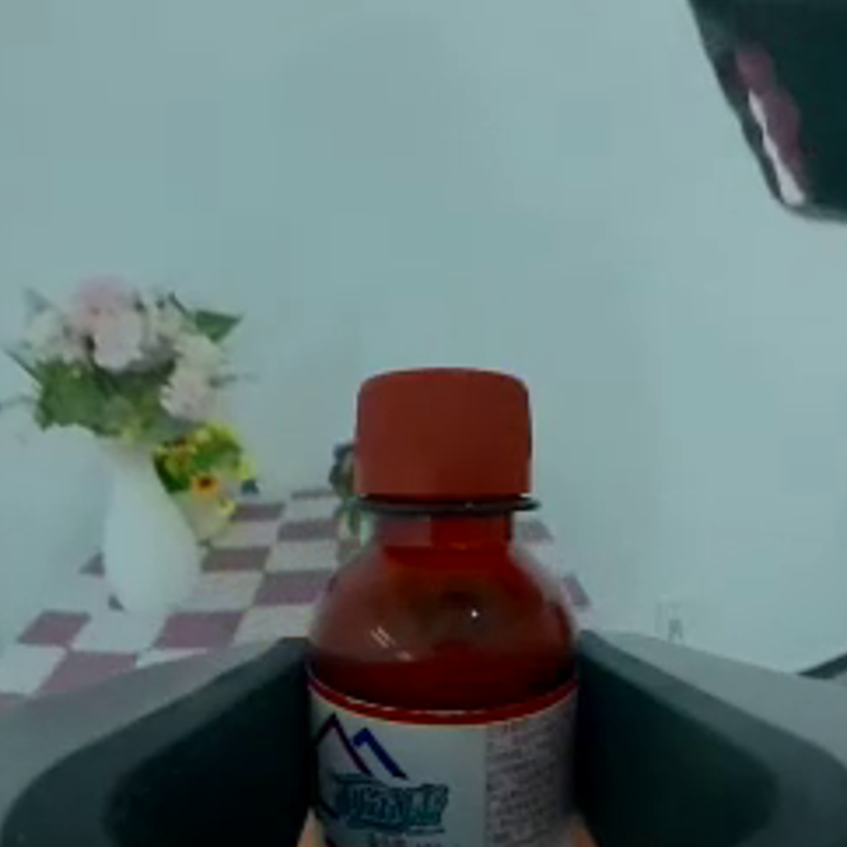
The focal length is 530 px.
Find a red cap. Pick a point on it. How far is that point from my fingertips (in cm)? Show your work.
Where the fingertips would meet: at (483, 622), depth: about 11.0 cm
Red cap: at (439, 435), depth: about 10.2 cm
Ahead = object depth - fingertip depth = 10.2 - 11.0 = -0.8 cm
Right of the fingertips: about -0.9 cm
Down from the fingertips: about -4.3 cm
Straight-line distance = sqrt(ahead^2 + right^2 + down^2) = sqrt((-0.8)^2 + (-0.9)^2 + (-4.3)^2) = 4.5 cm
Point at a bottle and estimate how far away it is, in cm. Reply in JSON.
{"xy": [439, 635], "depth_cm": 9.3}
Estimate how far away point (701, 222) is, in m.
0.814
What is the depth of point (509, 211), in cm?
78.5
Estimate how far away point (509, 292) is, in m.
0.808
